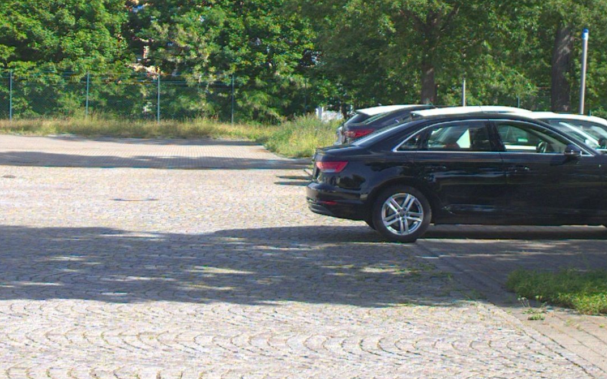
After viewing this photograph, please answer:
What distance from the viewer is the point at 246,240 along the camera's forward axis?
2178 centimetres

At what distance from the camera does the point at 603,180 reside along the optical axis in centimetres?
2182

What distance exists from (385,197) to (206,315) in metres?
8.23

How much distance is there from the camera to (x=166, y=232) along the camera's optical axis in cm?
2330

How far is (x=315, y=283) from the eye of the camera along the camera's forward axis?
55.2ft

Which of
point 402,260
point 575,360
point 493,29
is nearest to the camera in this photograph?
point 575,360

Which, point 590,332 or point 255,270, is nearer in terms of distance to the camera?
point 590,332

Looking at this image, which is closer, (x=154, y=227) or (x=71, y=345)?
(x=71, y=345)

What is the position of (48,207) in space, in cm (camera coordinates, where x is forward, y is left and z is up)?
(2798, 368, -27)

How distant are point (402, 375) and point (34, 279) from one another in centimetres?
642

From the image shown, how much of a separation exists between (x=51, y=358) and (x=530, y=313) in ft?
14.7

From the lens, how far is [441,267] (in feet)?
60.9

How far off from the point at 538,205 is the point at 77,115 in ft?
179

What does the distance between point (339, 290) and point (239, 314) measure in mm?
2225

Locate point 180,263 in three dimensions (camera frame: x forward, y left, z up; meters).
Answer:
(18.72, 1.19, -0.71)

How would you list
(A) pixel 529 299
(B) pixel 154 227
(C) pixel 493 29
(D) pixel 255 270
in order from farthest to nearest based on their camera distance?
(C) pixel 493 29
(B) pixel 154 227
(D) pixel 255 270
(A) pixel 529 299

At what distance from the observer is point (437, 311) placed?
14662 millimetres

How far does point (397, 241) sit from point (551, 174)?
6.16 feet

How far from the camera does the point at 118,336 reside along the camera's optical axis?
1252 cm

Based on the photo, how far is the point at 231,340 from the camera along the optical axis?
12.5 m

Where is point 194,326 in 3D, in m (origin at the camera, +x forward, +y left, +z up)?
(13.19, 0.74, -0.92)

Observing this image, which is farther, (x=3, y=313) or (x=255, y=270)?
(x=255, y=270)

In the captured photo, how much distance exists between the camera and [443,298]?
617 inches
